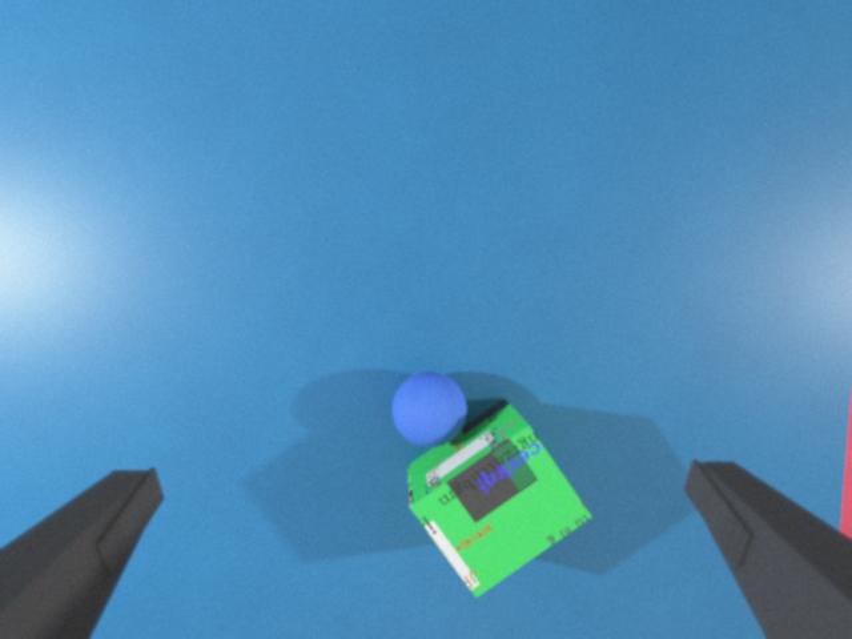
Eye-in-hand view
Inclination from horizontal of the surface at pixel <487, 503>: 0°
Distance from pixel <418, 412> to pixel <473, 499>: 2.1 in
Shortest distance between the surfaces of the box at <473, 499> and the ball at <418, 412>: 0.2 in
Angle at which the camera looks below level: 84°
